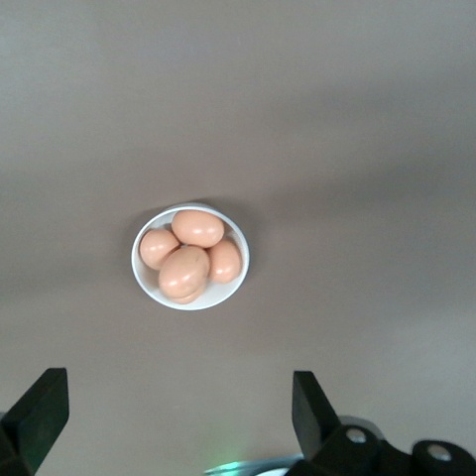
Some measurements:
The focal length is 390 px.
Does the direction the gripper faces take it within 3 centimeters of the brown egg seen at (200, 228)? No.
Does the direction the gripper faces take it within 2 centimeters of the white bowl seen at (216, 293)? No.
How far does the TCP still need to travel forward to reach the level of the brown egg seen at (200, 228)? 0.222 meters.
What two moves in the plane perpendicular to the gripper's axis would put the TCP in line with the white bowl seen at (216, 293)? 0.022 meters right and 0.027 meters down.
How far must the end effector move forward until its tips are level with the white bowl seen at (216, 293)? 0.248 meters.
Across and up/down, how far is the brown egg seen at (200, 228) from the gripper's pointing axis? 0.005 meters right and 0.045 meters up.
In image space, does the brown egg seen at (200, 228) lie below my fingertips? No.
